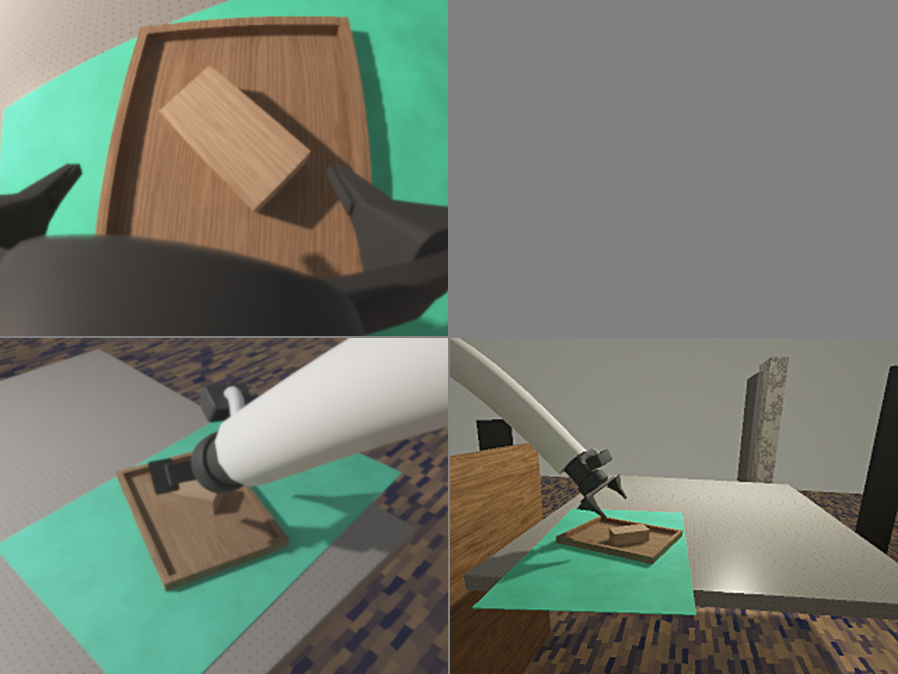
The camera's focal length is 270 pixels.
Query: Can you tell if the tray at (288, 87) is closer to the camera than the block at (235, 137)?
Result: Nope
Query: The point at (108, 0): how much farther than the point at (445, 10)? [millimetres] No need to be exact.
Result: 72
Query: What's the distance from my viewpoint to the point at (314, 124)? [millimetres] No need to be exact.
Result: 153
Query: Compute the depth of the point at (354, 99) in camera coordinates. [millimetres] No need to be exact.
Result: 140
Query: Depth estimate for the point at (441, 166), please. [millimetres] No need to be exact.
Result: 134
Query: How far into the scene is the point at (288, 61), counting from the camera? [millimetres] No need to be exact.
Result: 165
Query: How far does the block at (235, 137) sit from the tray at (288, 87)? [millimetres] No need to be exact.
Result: 56
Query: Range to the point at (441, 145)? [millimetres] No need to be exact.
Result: 136
